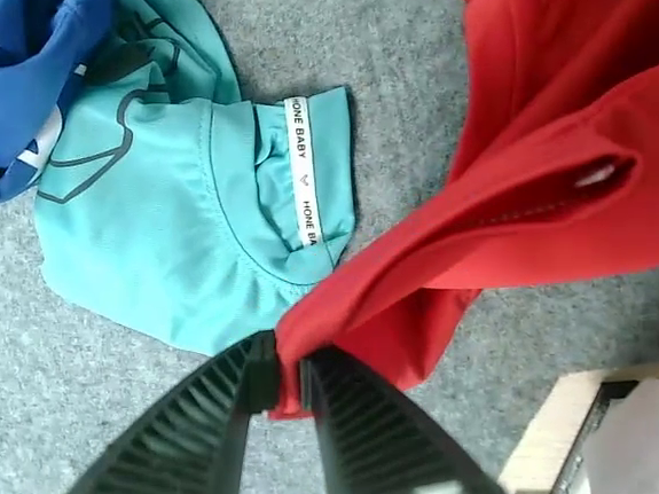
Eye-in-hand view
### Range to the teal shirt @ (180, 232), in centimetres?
Approximately 24.3 cm.

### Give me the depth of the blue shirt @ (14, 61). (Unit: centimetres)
The camera is 17.9 cm from the blue shirt @ (14, 61).

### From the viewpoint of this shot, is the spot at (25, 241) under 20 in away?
Yes.

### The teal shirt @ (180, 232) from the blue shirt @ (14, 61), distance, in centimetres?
About 9.5 cm apart.

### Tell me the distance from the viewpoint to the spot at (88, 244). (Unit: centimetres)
Approximately 24.7 cm.

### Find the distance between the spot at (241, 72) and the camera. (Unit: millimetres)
Its depth is about 255 mm.

